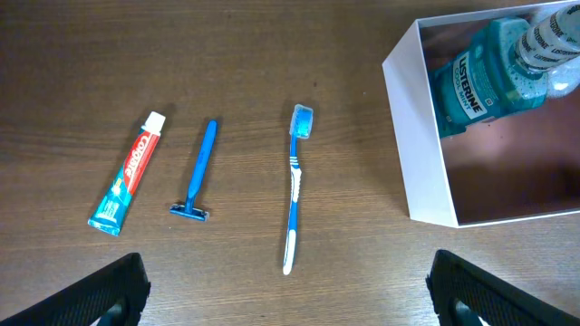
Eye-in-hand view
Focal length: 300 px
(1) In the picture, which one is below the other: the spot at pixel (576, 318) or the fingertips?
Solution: The spot at pixel (576, 318)
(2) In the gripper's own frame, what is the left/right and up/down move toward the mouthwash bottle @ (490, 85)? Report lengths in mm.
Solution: Right: 157 mm, up: 27 mm
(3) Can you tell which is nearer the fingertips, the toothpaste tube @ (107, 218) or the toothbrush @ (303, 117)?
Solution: The toothbrush
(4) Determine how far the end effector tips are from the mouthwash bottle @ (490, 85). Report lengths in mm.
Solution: 228 mm
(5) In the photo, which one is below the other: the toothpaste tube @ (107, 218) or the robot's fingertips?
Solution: The robot's fingertips
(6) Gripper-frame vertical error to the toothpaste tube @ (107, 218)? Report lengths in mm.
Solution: Down: 122 mm
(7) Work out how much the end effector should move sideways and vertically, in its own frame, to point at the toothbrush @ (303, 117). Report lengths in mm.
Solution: Right: 14 mm, down: 28 mm
